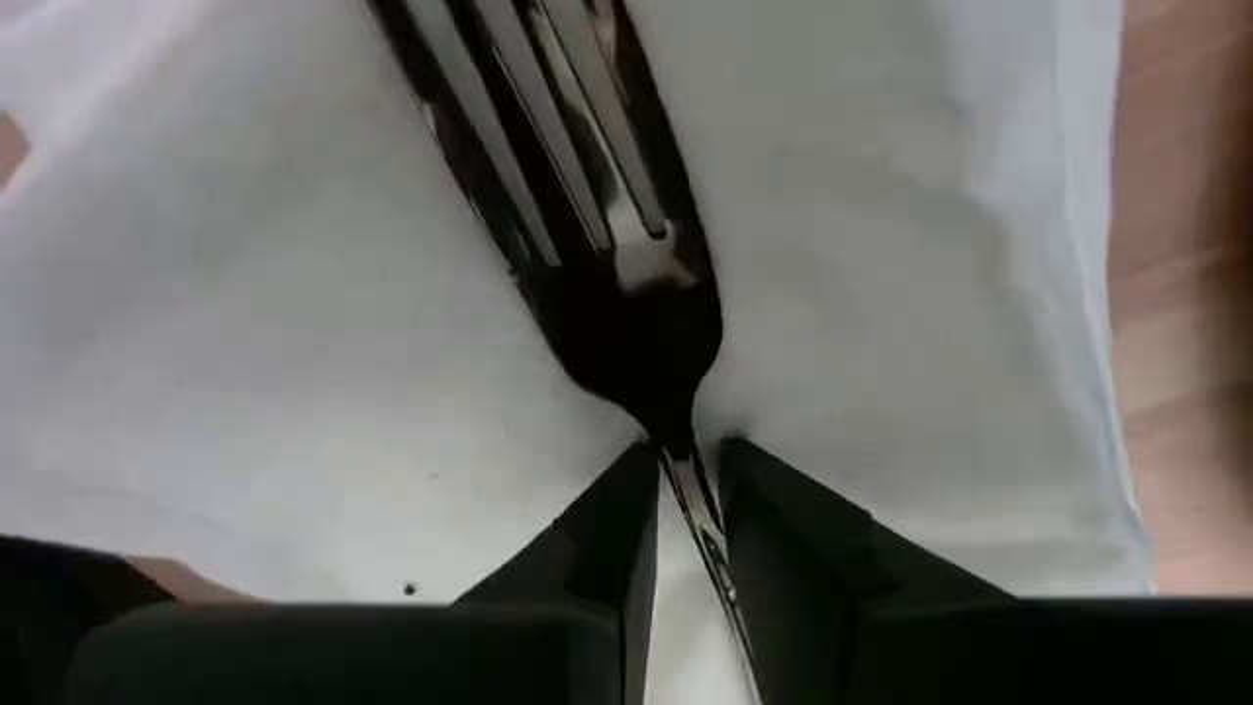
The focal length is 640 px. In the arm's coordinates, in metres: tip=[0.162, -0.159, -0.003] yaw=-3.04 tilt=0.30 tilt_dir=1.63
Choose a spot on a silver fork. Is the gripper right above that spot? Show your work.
Silver fork: pixel (586, 177)
Going straight down, the gripper lands at: (689, 453)
Error right in the image ≈ -0.016 m
Error up in the image ≈ 0.049 m
Image right, in the arm's axes = (cos(yaw), sin(yaw)) = (cos(-3.04), sin(-3.04)) = (-0.995, -0.101)
Image up, in the arm's axes = (-sin(yaw), cos(yaw)) = (0.101, -0.995)
Move = error right × image right + error up × image up = -0.016 × (-0.995, -0.101) + 0.049 × (0.101, -0.995) = (0.021, -0.047) m
Target = tip + move = (0.162, -0.159) + (0.021, -0.047) = (0.183, -0.206) m
Distance to move = √(0.021² + (-0.047)²) = 0.051 m
Lined up (within 0.02 m)? 0.051 ≥ 0.02, so no
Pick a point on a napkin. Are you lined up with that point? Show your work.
Napkin: pixel (257, 294)
Going straight down, the gripper lands at: (689, 453)
Error right in the image ≈ -0.069 m
Error up in the image ≈ 0.030 m
Image right, in the arm's axes = (cos(yaw), sin(yaw)) = (cos(-3.04), sin(-3.04)) = (-0.995, -0.101)
Image up, in the arm's axes = (-sin(yaw), cos(yaw)) = (0.101, -0.995)
Move = error right × image right + error up × image up = -0.069 × (-0.995, -0.101) + 0.030 × (0.101, -0.995) = (0.072, -0.023) m
Target = tip + move = (0.162, -0.159) + (0.072, -0.023) = (0.234, -0.182) m
Distance to move = √(0.072² + (-0.023)²) = 0.076 m
Lined up (within 0.02 m)? 0.076 ≥ 0.02, so no
